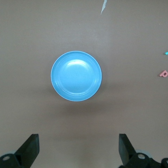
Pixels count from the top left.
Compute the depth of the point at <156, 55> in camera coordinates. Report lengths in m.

0.540 meters

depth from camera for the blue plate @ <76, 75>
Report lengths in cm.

54.6 centimeters

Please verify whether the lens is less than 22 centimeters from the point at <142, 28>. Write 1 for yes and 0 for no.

0

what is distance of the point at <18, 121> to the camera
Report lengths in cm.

58.5 centimeters

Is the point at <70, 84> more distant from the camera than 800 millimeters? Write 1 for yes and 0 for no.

0

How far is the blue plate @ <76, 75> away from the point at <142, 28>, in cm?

31.8 centimeters

